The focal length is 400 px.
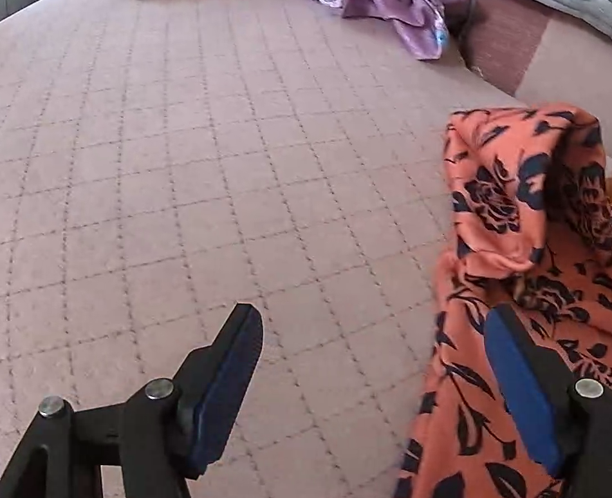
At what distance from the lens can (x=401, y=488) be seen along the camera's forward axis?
14.7 centimetres

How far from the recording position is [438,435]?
156 millimetres

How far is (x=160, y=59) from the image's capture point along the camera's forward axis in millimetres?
293

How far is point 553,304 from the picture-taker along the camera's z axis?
219mm

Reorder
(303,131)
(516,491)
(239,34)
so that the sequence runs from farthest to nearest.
(239,34)
(303,131)
(516,491)

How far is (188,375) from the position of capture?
0.274 feet

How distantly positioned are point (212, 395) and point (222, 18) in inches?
15.39

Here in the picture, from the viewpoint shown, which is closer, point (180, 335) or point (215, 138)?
point (180, 335)

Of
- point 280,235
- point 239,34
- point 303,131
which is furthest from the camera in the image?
point 239,34

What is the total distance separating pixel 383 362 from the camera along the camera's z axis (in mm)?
190

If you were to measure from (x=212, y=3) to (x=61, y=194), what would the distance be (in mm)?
296

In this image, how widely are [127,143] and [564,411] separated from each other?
0.26 m

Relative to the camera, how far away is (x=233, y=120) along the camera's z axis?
0.882 ft

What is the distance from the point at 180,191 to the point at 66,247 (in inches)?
2.98

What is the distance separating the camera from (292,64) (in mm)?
330

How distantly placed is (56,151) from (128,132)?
0.172 ft

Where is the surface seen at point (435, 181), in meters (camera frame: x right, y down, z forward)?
(0.096, -0.049, 0.281)

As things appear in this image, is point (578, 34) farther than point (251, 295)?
Yes

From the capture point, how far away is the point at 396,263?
0.23m

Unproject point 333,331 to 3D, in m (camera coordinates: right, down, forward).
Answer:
(0.013, 0.041, 0.195)

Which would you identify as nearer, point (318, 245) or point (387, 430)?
point (387, 430)

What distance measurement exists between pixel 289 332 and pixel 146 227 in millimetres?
95

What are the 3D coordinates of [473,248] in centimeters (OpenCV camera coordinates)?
(10.1, 0.1, 22.6)
